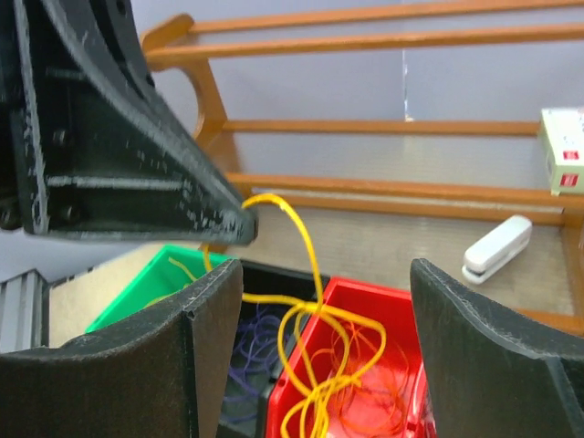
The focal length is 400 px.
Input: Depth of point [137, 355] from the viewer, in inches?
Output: Approximately 2.8 in.
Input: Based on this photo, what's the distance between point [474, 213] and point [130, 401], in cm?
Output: 54.9 cm or so.
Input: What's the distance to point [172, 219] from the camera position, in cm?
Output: I'd estimate 17.0 cm.
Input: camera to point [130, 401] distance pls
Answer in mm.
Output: Roughly 68 mm.
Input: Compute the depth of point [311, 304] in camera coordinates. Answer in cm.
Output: 39.6 cm from the camera.
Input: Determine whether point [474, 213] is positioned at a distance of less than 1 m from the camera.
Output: yes
